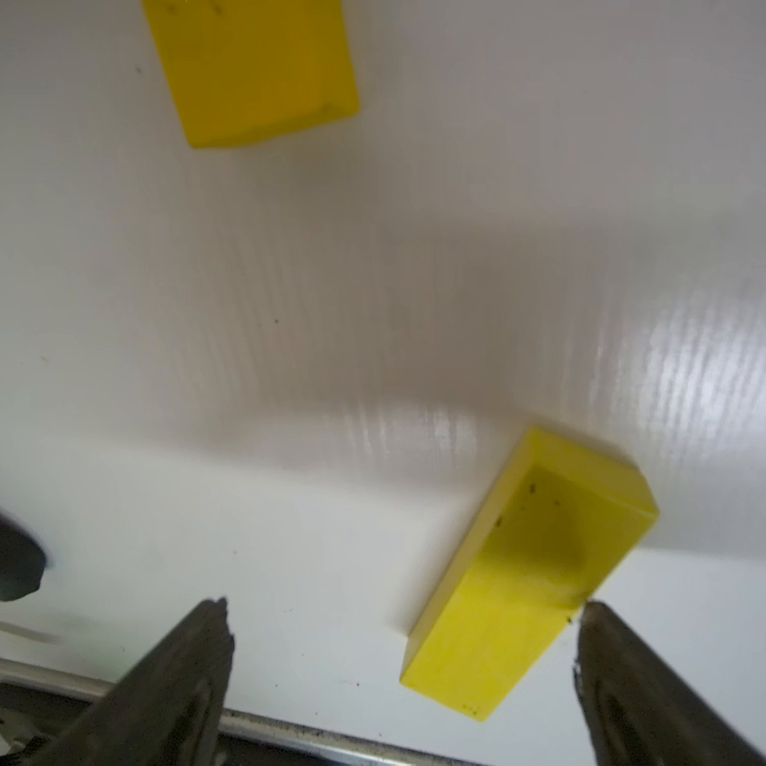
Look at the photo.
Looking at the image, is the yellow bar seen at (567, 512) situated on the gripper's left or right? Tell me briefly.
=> Right, as far as I can tell.
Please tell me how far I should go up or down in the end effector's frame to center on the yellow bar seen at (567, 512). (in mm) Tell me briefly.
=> 23 mm up in the tool frame.
